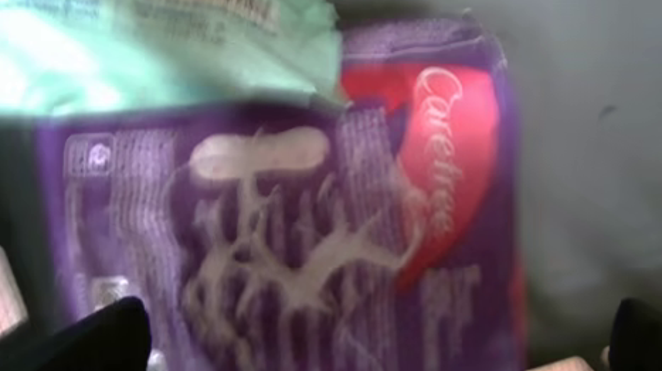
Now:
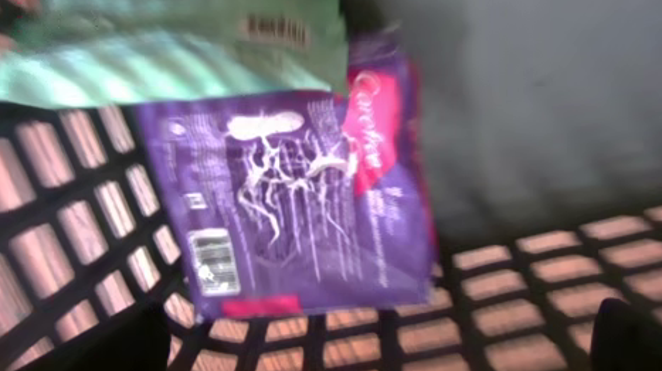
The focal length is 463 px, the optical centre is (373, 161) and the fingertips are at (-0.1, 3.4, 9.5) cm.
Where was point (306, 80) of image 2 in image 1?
[270, 72]
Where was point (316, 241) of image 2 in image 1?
out of view
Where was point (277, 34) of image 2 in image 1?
out of view
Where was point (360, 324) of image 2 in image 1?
out of view
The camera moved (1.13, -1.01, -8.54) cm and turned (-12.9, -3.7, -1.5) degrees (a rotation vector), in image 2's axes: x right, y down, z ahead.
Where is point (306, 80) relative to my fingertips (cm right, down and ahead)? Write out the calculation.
In image 1: (270, 72)
Lens distortion: small
With the camera's turn undone = (270, 72) rotated by (12.9, 3.7, 1.5) degrees = (299, -44)
Disparity in y = -44 - 80 = -124 px
Pixels from centre = -44 - 161 = -205 px
Depth = (focal length * move down - pixels from centre * move ahead) / disparity = (463 * (-1.01) - (-205) * (-8.54)) / (-124) = (-467.63 - 1750.7) / (-124) = -2218.33 / (-124) = 17.9 cm
Right of the camera = (x - centre x) * depth / focal length = (306 - 373) * 17.9 / 463 = -2.6 cm
Down from the camera = (y - centre y) * depth / focal length = (80 - 161) * 17.9 / 463 = -3.1 cm
From the fingertips = (right, down, depth) - fingertips = (-2.6, -3.1, 17.9) - (-0.1, 3.4, 9.5) = (-2.5, -6.5, 8.4) cm
Would closing now pinch that exact spot? no
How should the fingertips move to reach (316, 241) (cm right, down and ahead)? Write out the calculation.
In image 1: out of view, so can't triangulate
Estimated depth: about 20.2 cm
Right of the camera = (x - centre x) * depth / focal length = (316 - 373) * 20.2 / 463 = -2.5 cm
Down from the camera = (y - centre y) * depth / focal length = (241 - 161) * 20.2 / 463 = 3.5 cm
From the fingertips = (right, down, depth) - fingertips = (-2.5, 3.5, 20.2) - (-0.1, 3.4, 9.5) = (-2.4, 0.1, 10.7) cm
Would closing now pinch that exact spot? no
